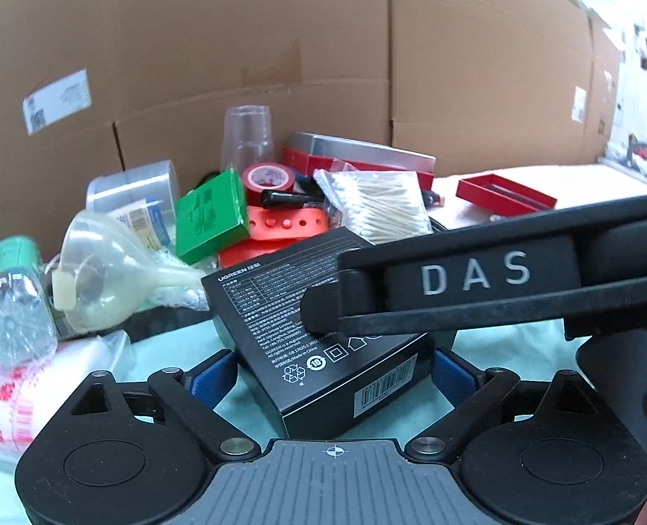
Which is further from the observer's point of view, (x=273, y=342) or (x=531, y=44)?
(x=531, y=44)

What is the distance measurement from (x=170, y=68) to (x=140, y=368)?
0.904 ft

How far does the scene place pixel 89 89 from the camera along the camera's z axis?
225 millimetres

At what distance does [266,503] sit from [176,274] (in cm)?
20.4

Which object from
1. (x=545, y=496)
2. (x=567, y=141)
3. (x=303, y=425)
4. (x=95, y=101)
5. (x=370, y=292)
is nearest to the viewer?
(x=545, y=496)

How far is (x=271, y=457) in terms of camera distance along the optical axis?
2.25 inches

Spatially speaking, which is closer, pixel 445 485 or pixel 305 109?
pixel 445 485

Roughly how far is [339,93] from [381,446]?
0.381m

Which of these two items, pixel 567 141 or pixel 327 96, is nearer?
pixel 327 96

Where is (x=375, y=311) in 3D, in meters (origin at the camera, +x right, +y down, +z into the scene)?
(0.012, 0.011, 0.074)

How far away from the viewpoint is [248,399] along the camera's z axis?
15.4cm

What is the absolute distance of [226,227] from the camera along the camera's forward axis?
226 mm

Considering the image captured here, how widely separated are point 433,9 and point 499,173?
27.5cm

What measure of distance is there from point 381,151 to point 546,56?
536 millimetres

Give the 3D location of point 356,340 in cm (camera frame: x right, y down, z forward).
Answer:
(1.3, 3.1, 12.7)

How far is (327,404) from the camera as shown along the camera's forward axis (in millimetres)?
113

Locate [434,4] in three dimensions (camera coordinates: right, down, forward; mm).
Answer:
(149, -362, 328)

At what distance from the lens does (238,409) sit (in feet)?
0.488

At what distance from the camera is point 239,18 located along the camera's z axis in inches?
10.19

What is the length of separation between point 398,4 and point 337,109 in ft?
0.578

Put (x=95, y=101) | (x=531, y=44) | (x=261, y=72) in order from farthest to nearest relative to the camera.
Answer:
(x=531, y=44)
(x=261, y=72)
(x=95, y=101)

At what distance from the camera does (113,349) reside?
0.167 m

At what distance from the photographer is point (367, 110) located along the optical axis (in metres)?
0.382
